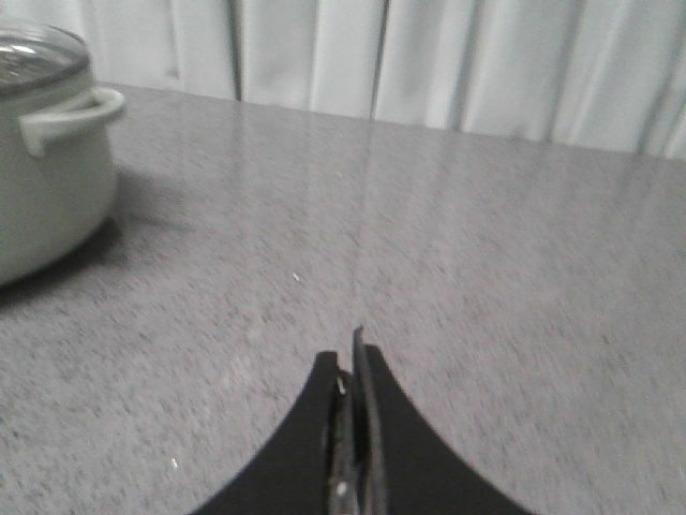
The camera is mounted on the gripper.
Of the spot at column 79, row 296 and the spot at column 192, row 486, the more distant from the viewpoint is the spot at column 79, row 296.
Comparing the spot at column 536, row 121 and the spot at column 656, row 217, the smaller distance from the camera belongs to the spot at column 656, row 217.
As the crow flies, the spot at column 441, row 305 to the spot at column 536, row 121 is 42.4cm.
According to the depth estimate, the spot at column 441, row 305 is 38.8cm from the camera.
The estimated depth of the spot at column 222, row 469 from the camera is 26.2cm.
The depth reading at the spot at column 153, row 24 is 73.5cm.
